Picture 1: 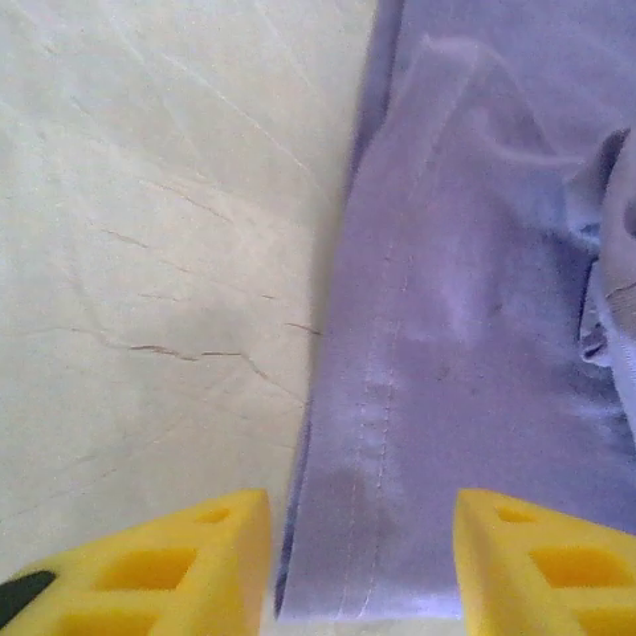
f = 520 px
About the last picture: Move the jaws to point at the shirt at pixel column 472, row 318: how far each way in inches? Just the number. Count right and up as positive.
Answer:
1.3, 0.2
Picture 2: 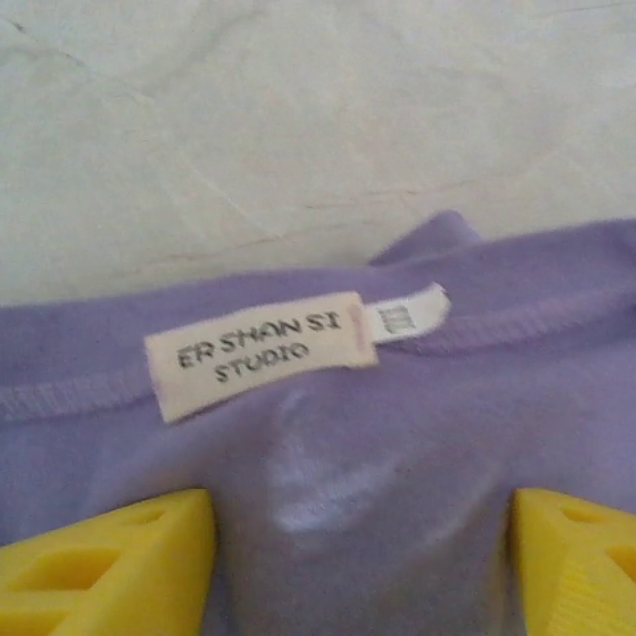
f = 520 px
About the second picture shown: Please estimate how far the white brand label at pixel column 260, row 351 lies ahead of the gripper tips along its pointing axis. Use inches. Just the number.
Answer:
0.7
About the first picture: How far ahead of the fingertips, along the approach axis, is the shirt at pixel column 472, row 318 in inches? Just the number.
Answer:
2.7
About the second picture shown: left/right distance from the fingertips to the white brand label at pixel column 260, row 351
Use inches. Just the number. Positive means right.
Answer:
-0.8
